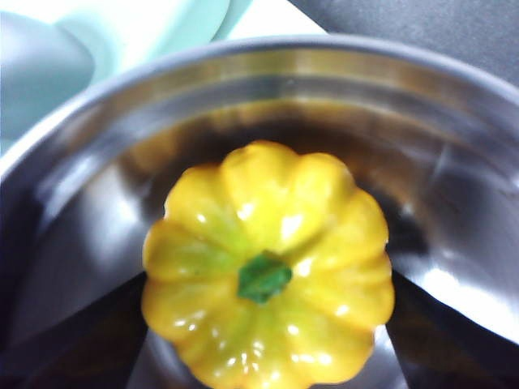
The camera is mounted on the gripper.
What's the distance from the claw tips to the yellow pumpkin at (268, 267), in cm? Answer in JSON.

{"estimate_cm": 2.8}

